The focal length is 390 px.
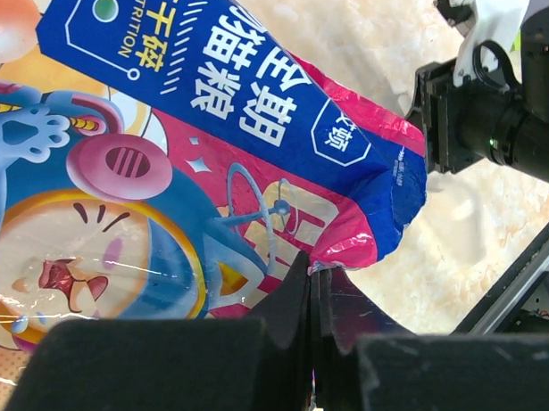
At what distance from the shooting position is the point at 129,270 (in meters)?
0.173

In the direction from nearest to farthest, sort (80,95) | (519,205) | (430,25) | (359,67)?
(80,95) < (359,67) < (430,25) < (519,205)

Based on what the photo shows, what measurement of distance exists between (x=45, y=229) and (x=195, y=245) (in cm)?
6.2

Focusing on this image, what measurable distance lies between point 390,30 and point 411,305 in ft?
1.035

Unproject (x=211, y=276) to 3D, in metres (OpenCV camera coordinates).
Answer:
(-0.027, 0.031, 0.170)

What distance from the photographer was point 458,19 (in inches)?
10.77

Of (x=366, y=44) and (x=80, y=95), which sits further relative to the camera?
(x=366, y=44)

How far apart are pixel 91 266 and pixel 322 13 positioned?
13.38 inches

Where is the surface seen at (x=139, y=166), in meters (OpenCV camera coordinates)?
(-0.056, -0.016, 0.168)

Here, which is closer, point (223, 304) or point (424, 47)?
point (223, 304)

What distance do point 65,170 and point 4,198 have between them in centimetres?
2.6

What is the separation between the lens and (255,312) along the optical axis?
8.7cm

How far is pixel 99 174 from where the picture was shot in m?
0.169

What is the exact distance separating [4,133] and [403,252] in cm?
37.7

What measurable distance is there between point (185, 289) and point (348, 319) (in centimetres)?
10.7

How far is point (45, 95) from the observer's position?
0.540ft

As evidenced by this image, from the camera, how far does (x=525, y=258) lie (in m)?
0.500

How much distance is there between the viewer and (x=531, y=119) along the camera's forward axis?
0.253m

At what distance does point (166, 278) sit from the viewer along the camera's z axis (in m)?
0.171

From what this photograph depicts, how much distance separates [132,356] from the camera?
3.3cm

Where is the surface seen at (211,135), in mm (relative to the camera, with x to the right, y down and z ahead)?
(-25, -28, 160)

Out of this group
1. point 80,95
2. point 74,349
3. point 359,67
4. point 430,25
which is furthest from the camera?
point 430,25

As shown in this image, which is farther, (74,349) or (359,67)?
(359,67)
